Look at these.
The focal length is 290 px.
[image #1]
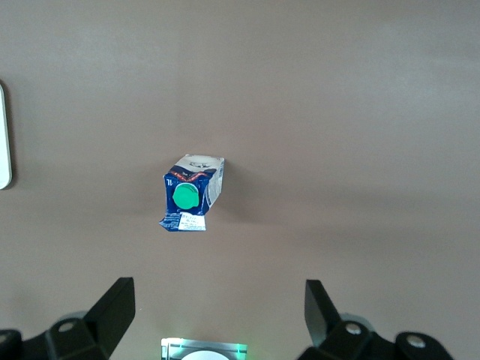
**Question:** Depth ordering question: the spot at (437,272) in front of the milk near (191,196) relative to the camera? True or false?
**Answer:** False

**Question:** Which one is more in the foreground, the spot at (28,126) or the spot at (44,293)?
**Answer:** The closer one is the spot at (28,126).

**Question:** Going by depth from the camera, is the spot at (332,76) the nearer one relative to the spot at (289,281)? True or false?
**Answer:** True

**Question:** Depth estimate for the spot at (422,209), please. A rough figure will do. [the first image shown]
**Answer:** Roughly 58 cm.

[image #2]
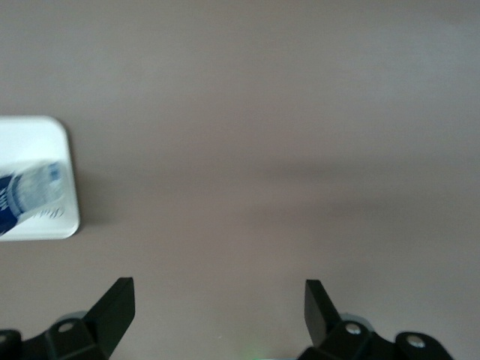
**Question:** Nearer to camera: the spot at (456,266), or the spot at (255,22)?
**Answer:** That would be the spot at (255,22).

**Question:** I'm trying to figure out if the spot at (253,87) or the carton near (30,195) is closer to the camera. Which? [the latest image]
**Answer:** Should be the carton near (30,195).

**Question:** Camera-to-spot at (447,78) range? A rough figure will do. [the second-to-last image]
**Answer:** Depth: 52 cm.

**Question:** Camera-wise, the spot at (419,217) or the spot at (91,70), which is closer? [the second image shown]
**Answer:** The spot at (91,70), by the look of it.

